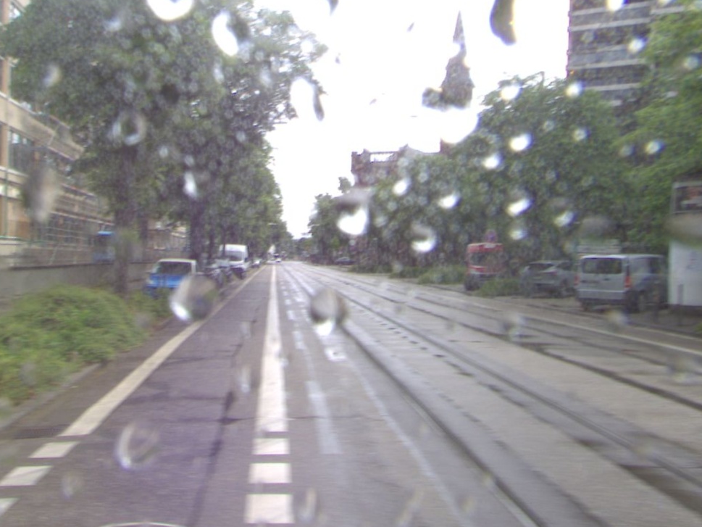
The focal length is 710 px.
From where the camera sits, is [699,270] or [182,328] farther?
[699,270]

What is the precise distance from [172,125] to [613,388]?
964 cm

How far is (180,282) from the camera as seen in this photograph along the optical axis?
2211 cm

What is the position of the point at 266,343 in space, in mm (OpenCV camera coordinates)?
(-1494, 1348, 12352)

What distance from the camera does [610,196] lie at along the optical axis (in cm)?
3529

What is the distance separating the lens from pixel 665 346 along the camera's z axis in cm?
1471

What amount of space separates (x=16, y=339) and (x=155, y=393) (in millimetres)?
2390

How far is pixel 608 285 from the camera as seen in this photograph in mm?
24585

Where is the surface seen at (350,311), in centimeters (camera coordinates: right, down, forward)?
(-7, 136, 2109)

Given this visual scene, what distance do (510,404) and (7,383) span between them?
5347mm

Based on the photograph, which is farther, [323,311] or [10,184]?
[10,184]

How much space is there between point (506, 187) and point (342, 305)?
14.0 m

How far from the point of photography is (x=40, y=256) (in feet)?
70.3

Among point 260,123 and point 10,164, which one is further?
point 10,164

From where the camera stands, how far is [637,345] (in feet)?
48.3

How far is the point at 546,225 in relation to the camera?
34.3m

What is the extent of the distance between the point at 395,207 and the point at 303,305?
51.6 metres

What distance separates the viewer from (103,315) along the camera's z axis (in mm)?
11096

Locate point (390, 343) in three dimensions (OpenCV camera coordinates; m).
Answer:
(0.68, 1.39, 13.07)

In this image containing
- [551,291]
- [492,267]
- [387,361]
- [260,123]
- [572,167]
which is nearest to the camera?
[387,361]

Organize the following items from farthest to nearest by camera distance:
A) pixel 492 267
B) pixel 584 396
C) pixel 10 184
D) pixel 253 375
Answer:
pixel 10 184
pixel 492 267
pixel 253 375
pixel 584 396

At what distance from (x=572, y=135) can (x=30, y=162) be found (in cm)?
3400

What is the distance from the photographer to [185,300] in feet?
72.3
